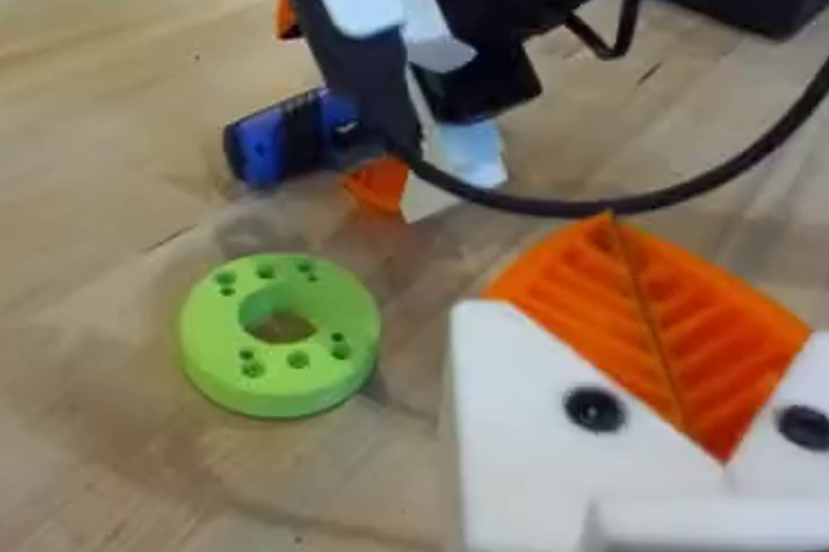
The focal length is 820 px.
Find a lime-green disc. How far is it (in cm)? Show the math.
Location: (277, 333)
Endpoints: (177, 335), (379, 335)
Size in pixels = 379 − 177 = 202 px
Physical size ≈ 8.7 cm
Depth = focal length × physical size ÷ size in pixels = 820 × 8.7 ÷ 202 = 35.3 cm
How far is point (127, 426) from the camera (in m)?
0.336
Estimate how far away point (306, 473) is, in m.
0.329
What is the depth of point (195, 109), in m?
0.537
